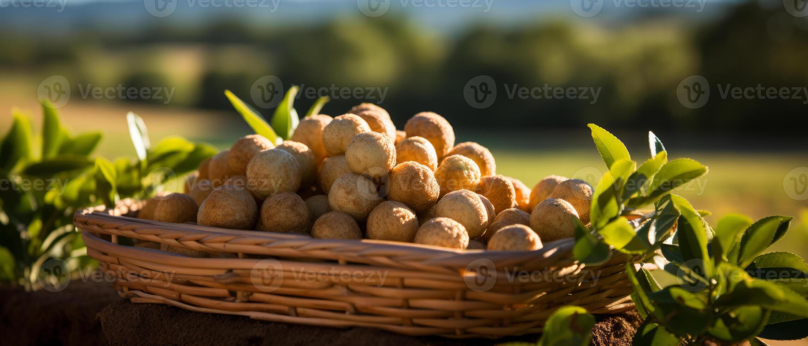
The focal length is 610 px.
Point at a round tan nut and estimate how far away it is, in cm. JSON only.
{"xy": [229, 209], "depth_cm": 27.8}
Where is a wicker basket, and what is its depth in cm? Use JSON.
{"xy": [348, 277], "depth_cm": 23.7}
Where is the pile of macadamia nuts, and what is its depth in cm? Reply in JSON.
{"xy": [376, 187], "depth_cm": 29.1}
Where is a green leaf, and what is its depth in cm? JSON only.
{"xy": [693, 237], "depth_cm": 23.7}
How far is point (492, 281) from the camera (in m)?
0.225
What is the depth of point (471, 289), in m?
0.230
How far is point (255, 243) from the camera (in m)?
0.243
